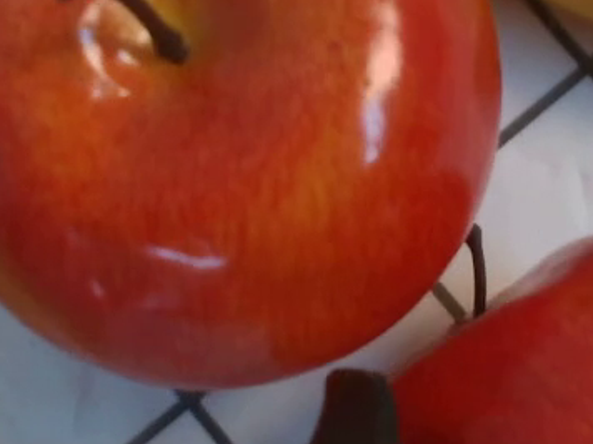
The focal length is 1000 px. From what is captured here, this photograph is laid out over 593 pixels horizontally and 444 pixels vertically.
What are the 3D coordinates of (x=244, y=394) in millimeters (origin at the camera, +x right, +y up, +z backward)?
(-10, -32, -184)

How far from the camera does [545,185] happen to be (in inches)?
7.21

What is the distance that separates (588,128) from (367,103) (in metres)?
0.082

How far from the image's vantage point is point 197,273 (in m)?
0.115

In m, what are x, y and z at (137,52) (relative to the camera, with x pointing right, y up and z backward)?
(-0.019, 0.020, -0.119)

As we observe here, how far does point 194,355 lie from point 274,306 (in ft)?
0.041

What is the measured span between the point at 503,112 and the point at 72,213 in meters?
0.096

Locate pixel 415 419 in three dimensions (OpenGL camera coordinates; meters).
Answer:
(0.013, -0.021, -0.108)

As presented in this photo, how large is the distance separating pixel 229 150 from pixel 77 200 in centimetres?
1.8

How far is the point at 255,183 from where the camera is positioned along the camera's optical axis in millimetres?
114

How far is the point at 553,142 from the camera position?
184mm

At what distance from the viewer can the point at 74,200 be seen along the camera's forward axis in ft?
0.379

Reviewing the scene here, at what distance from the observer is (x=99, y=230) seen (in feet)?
0.377

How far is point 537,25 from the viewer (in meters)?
0.186

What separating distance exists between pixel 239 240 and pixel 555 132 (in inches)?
3.55

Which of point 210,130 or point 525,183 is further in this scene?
point 525,183

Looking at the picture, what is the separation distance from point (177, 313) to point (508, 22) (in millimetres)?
99

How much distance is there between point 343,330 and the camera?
123mm

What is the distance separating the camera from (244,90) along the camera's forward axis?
0.381 ft

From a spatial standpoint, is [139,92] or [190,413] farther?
[190,413]

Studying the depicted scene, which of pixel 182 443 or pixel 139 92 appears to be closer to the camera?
pixel 139 92
